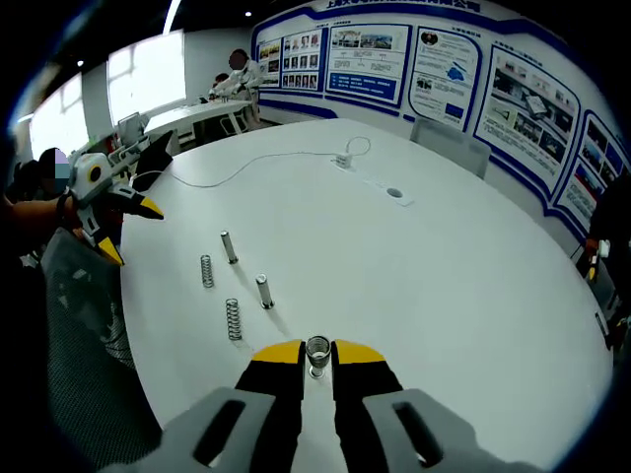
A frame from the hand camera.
**In the actual world, the surface at (x=296, y=78) is how far from the surface at (x=377, y=335)?
a. 360 centimeters b. 171 centimeters c. 758 centimeters**
a

**Tell me the distance between the surface at (x=215, y=145) and the surface at (x=327, y=149).
a. 43 centimeters b. 88 centimeters c. 21 centimeters d. 10 centimeters**
a

**Depth estimate for the surface at (x=377, y=335), please.
a. 44 centimeters b. 12 centimeters c. 23 centimeters d. 84 centimeters**
c

**Tell me the distance between the surface at (x=264, y=135) and the surface at (x=445, y=198).
a. 109 centimeters b. 69 centimeters**
b

**Can you tell how far the surface at (x=296, y=78) is from the camera?
a. 410 centimeters b. 253 centimeters c. 157 centimeters**
b

**Please report the distance between the lens and the surface at (x=327, y=149).
a. 64 centimeters b. 29 centimeters**
a

**please estimate depth for the surface at (x=215, y=145)
a. 43 centimeters b. 66 centimeters**
b

**depth of the surface at (x=445, y=198)
a. 49 centimeters b. 97 centimeters c. 385 centimeters d. 193 centimeters**
a

